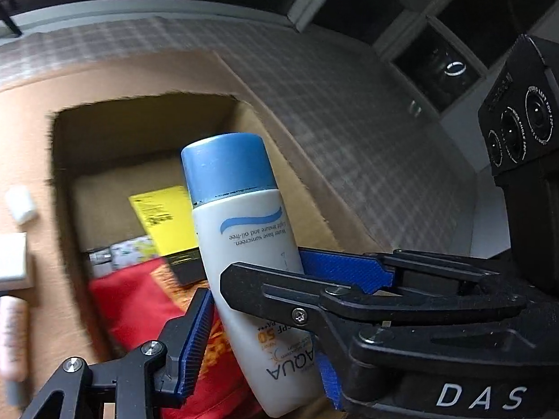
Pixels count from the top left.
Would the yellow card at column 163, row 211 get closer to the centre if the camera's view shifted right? No.
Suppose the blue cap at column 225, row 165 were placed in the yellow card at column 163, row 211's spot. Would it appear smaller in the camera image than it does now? Yes.
